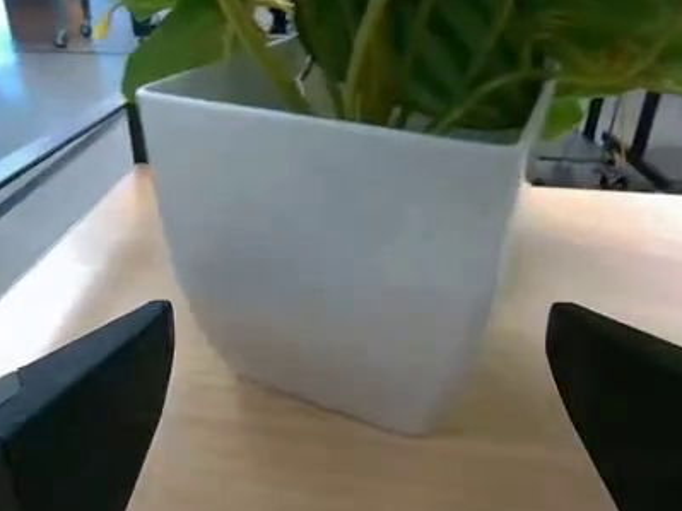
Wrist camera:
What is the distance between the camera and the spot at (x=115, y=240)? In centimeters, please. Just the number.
18.5
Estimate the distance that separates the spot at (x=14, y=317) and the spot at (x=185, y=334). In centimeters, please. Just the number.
4.8
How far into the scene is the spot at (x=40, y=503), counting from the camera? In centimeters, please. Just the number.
6.4
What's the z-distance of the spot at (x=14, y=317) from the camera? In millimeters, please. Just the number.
148
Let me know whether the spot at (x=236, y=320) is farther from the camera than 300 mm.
no
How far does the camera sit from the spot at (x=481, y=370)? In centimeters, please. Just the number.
13.6
